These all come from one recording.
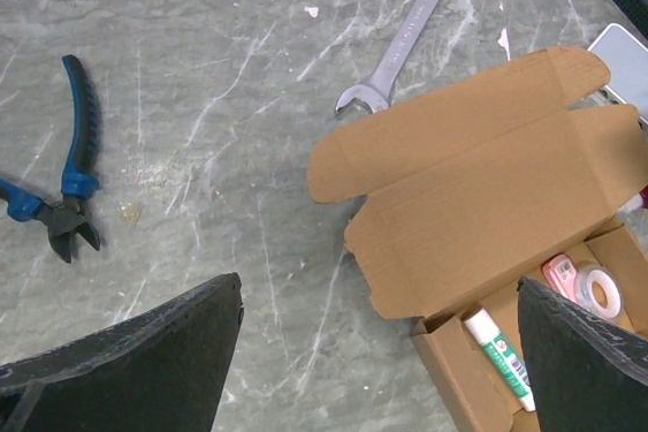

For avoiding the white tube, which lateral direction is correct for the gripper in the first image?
left
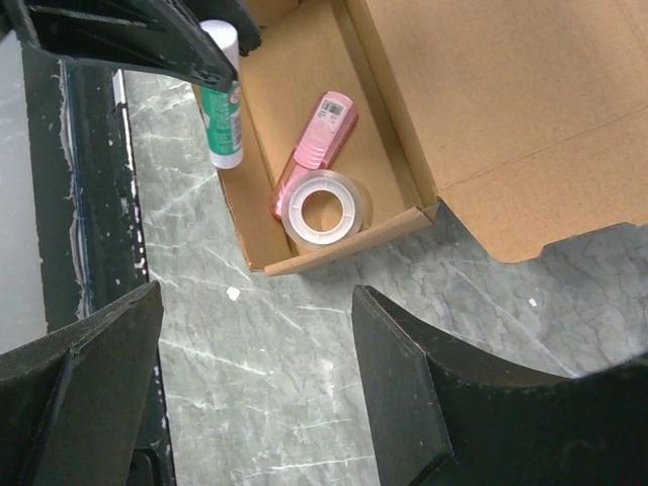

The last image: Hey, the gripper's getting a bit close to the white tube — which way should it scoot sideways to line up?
left
